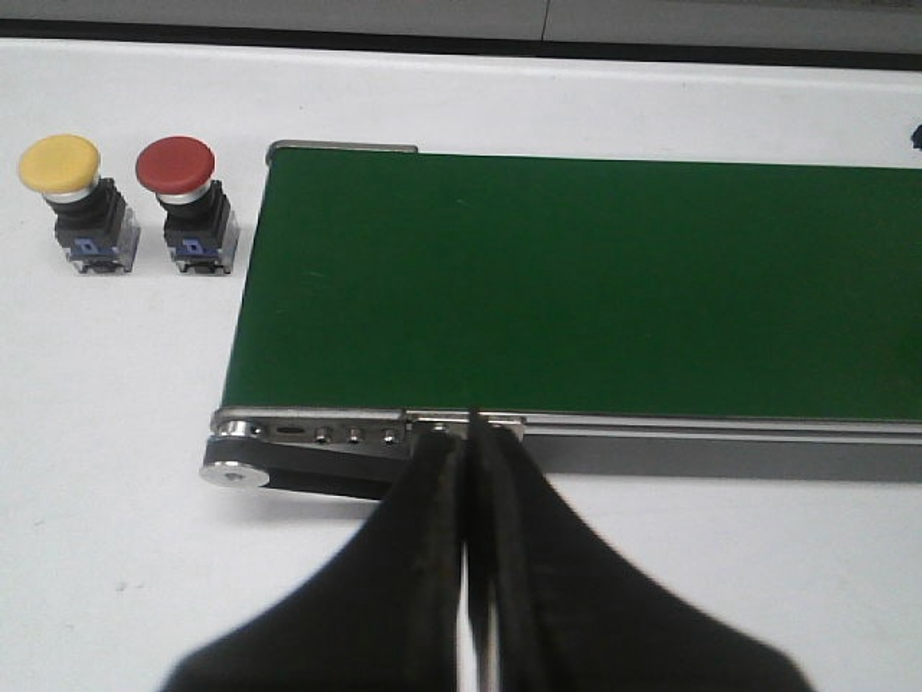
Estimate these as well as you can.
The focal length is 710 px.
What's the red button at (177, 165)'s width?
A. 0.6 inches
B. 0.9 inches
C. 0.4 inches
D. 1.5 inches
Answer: D. 1.5 inches
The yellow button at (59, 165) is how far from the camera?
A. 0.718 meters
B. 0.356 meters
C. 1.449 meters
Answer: B. 0.356 meters
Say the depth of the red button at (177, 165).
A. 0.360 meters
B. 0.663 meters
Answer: A. 0.360 meters
